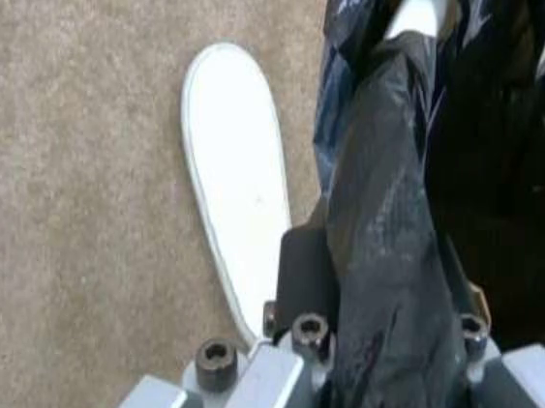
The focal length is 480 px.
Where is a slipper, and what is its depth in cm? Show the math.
Position in the image: (237, 175)
Edge pixels: (196, 200), (286, 186)
Size in pixels = √((286 - 196)² + (200 - 186)²) = 91 px
True size ≈ 9.6 cm
Depth = focal length · true size / size in pixels = 480 · 9.6 / 91 = 50.6 cm
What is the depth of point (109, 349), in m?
0.419
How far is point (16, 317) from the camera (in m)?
0.393
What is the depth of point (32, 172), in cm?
42.7
